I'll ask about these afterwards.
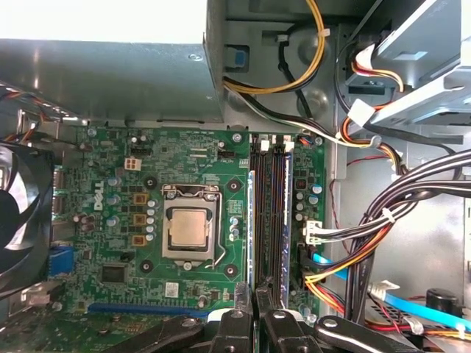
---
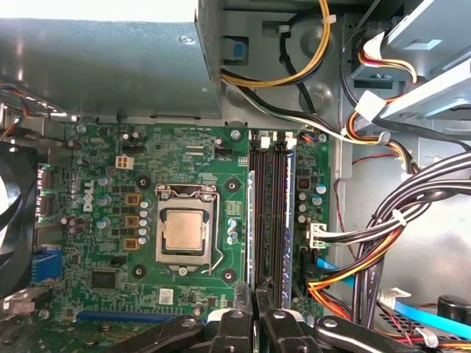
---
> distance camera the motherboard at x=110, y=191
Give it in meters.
The motherboard at x=110, y=191 appears at a camera distance of 0.25 m.
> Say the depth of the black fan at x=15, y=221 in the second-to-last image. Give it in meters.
From the lens, the black fan at x=15, y=221 in the second-to-last image is about 0.18 m away.
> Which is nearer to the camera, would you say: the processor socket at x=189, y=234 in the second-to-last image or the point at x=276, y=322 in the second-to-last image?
Of the processor socket at x=189, y=234 in the second-to-last image and the point at x=276, y=322 in the second-to-last image, the shallower in depth is the point at x=276, y=322 in the second-to-last image.
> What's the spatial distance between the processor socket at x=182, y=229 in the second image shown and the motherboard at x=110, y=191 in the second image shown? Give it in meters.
A straight line from the processor socket at x=182, y=229 in the second image shown to the motherboard at x=110, y=191 in the second image shown would be 0.07 m long.
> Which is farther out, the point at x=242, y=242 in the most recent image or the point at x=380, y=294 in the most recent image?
Of the point at x=242, y=242 in the most recent image and the point at x=380, y=294 in the most recent image, the camera is farther from the point at x=242, y=242 in the most recent image.
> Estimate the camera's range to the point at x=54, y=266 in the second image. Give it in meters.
The point at x=54, y=266 in the second image appears at a camera distance of 0.24 m.
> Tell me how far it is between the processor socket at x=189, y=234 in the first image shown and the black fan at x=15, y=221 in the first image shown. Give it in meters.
The real-world distance between the processor socket at x=189, y=234 in the first image shown and the black fan at x=15, y=221 in the first image shown is approximately 0.12 m.
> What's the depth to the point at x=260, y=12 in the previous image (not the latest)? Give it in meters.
Looking through the camera, the point at x=260, y=12 in the previous image (not the latest) is about 0.26 m away.
